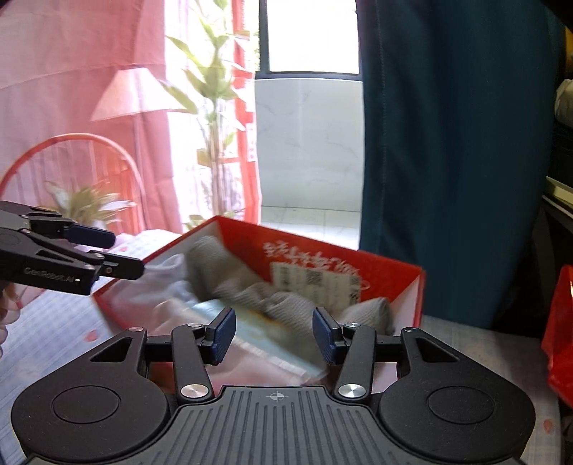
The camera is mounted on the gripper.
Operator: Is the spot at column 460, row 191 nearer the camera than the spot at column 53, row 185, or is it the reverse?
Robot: the spot at column 460, row 191
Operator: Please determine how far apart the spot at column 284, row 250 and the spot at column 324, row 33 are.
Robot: 1960 mm
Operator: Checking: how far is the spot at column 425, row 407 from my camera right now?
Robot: 46 mm
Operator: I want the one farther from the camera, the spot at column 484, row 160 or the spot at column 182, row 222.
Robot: the spot at column 182, row 222
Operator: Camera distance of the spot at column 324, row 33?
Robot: 1452 mm
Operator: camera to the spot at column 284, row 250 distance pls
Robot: 363 mm
